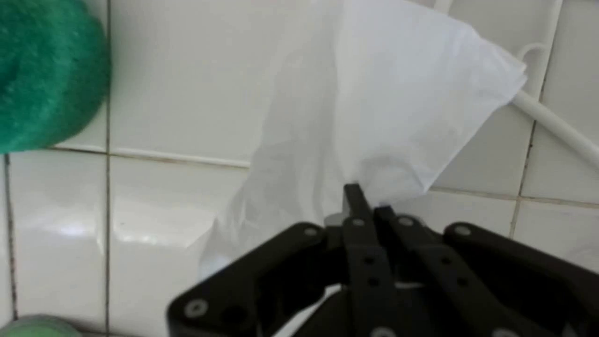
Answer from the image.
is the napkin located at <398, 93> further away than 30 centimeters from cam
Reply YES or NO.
NO.
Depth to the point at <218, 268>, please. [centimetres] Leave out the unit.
19.5
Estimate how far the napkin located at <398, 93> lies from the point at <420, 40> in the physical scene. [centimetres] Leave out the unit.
2.6
